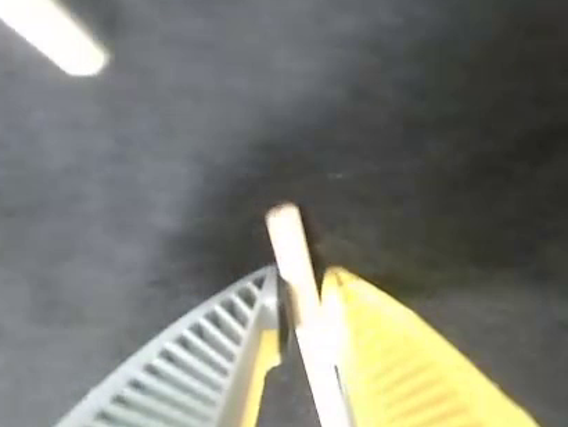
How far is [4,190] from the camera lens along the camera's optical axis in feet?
0.413

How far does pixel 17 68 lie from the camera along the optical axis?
112 millimetres

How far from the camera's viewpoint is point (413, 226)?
0.414 ft

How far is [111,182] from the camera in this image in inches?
4.88

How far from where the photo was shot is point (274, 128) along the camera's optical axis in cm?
11.5

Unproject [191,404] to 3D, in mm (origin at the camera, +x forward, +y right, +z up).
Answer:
(95, -13, -28)

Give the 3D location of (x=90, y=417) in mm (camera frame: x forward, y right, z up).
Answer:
(92, -27, -29)

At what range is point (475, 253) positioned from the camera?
5.07 inches

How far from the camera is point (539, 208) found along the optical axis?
0.122 metres

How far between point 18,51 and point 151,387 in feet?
0.202

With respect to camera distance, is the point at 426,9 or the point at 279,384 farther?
the point at 279,384

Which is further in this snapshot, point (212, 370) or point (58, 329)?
point (58, 329)

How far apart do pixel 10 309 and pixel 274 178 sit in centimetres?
6.7

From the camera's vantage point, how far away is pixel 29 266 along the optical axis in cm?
13.5

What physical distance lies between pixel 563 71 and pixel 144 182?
79mm

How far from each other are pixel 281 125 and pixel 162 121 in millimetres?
22

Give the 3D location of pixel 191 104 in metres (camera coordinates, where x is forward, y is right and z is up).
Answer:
(0.114, -0.017, 0.020)

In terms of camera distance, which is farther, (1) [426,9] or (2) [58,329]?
(2) [58,329]

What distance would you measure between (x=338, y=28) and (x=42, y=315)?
0.303 ft

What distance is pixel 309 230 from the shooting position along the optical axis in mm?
129
